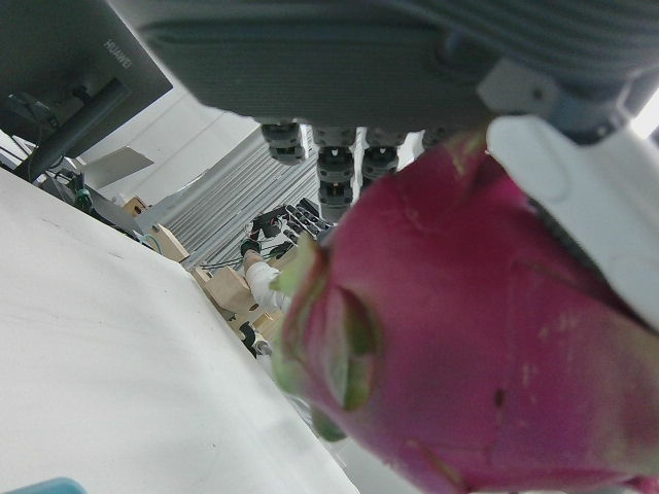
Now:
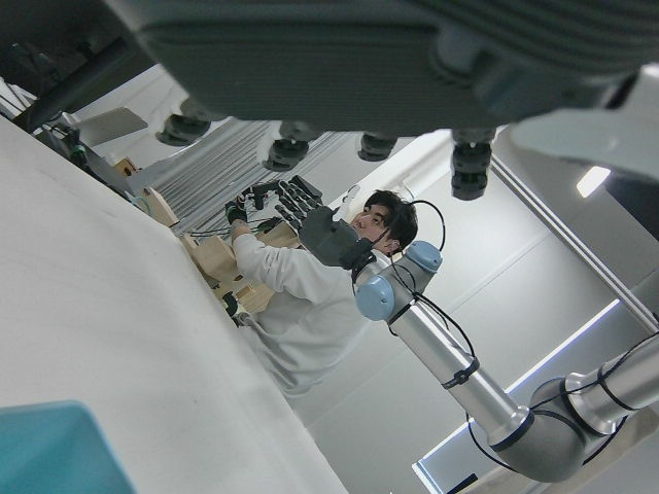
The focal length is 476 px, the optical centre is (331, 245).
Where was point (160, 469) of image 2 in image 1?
out of view
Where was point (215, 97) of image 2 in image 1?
on the gripper
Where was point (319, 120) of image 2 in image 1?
on the gripper
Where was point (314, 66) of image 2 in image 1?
on the gripper
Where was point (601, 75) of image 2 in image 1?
on the gripper
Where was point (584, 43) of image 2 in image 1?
on the gripper
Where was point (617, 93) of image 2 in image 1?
on the gripper
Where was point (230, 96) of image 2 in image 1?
on the gripper
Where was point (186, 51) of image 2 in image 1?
on the gripper
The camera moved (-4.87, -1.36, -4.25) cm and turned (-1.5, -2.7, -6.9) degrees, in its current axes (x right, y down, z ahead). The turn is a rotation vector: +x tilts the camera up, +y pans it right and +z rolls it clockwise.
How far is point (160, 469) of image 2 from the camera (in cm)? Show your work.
In image 1: out of view, so can't triangulate
Estimated depth ≈ 47.4 cm
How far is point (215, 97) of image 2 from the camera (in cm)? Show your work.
In image 1: it moves with the camera, so can't triangulate
Estimated depth ≈ 9.2 cm
